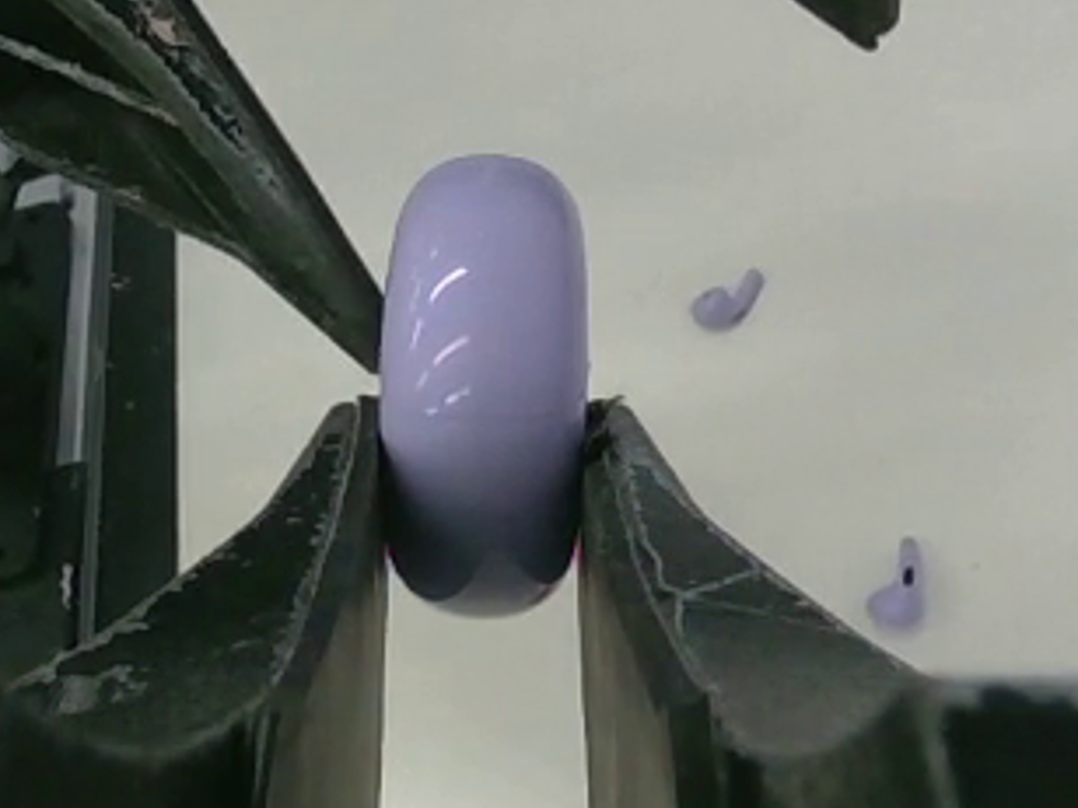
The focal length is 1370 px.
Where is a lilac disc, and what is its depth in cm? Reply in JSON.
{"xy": [481, 393], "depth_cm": 12.5}
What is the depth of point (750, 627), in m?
0.086
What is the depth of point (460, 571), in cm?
12.9
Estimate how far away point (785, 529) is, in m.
0.461
